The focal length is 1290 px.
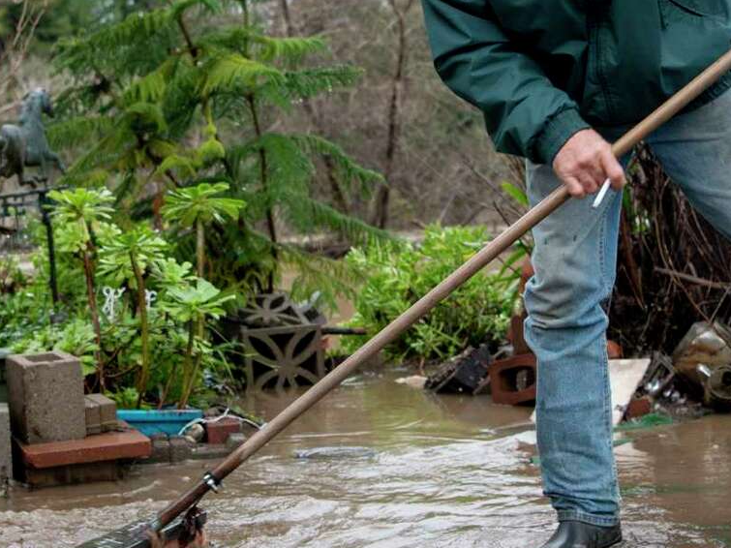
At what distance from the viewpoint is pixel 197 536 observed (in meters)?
3.37

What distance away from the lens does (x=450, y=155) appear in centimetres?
1602

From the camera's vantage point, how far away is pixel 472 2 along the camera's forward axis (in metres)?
3.12

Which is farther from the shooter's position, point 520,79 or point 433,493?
point 433,493

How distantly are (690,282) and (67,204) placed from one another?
2803 millimetres

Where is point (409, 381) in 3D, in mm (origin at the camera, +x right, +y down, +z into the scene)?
(236, 588, 7114)

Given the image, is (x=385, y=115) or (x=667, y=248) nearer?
(x=667, y=248)

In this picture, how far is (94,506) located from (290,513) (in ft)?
2.34

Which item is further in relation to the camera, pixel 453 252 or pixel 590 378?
pixel 453 252

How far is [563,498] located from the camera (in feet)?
10.7

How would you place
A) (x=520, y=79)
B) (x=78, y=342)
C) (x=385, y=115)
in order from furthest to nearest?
(x=385, y=115) > (x=78, y=342) > (x=520, y=79)

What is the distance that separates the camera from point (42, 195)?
21.1 feet

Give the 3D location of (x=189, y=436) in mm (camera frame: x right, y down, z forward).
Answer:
(-728, 667, 5348)

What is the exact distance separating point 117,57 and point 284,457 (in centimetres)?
429

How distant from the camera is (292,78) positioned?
27.1 feet

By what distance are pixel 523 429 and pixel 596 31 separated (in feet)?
8.54

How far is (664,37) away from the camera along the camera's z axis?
3.08m

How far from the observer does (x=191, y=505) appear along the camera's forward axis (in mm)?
3276

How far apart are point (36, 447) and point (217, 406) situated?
166 centimetres

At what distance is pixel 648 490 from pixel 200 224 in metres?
3.51

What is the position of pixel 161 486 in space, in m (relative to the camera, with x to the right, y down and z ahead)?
(-0.73, 0.75, 4.60)

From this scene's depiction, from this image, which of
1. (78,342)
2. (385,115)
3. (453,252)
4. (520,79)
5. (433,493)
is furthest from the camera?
(385,115)

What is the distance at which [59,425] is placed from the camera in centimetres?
472
